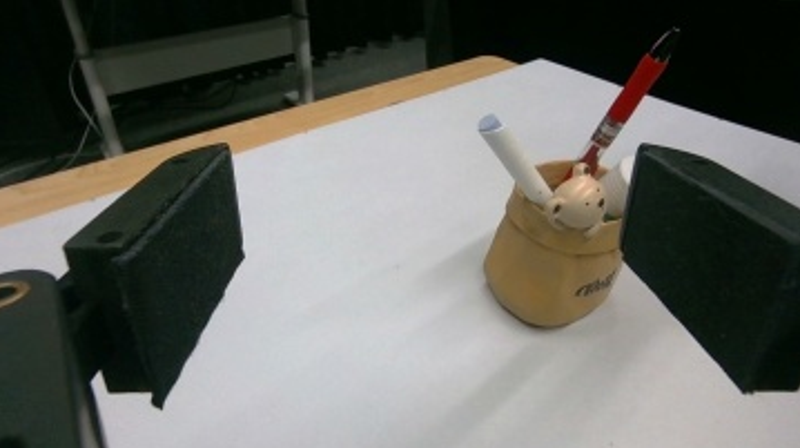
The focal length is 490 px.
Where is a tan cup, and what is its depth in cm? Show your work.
Location: (551, 270)
Opposite edges: (492, 246), (610, 284)
Size in pixels = √((610 − 492)² + (284 − 246)²) = 124 px
True size ≈ 7.2 cm
Distance from the camera = focal length × true size ÷ size in pixels = 490 × 7.2 ÷ 124 = 28.5 cm
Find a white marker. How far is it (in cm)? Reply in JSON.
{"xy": [500, 139], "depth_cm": 24.3}
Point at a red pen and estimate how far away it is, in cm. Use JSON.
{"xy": [651, 67], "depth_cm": 24.2}
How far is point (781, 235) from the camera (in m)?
0.07
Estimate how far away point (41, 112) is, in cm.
152.2
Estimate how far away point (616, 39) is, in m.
1.11
